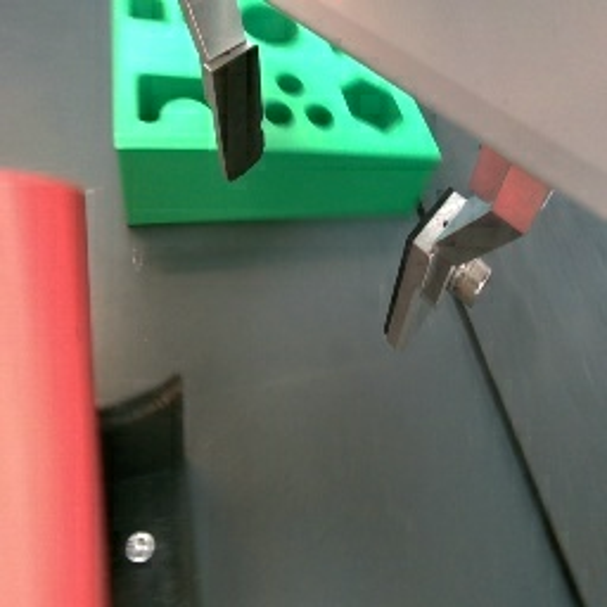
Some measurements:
From the viewpoint, the spot at (397, 335) is farther than the spot at (39, 333) by approximately 27 millimeters.
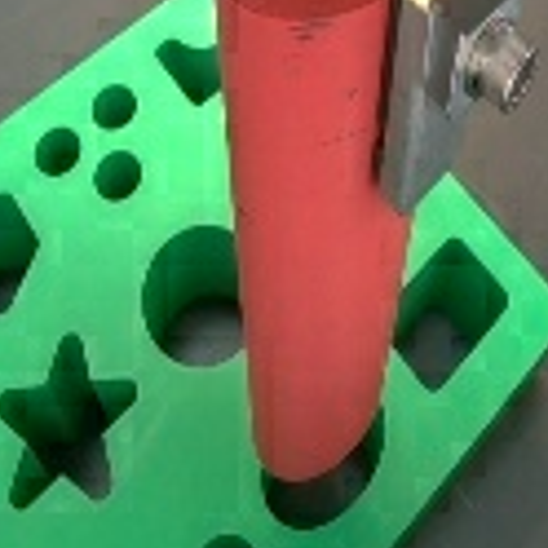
From the viewpoint, the spot at (192, 6) is farther than the spot at (475, 369) by approximately 77 millimeters.
